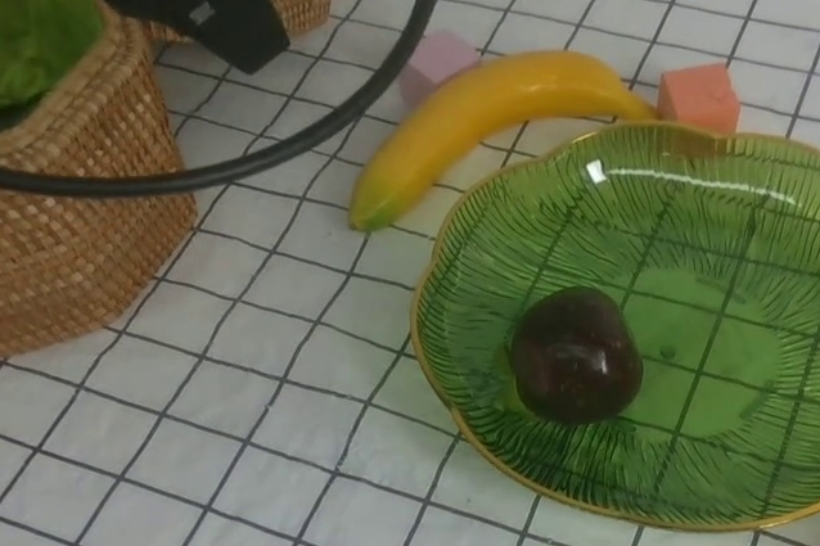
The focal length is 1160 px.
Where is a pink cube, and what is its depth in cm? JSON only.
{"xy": [442, 57], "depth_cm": 67.8}
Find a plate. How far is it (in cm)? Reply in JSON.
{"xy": [780, 285], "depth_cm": 60.0}
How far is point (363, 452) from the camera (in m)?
0.560
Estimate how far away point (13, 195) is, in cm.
53.0
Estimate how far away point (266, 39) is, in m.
0.432
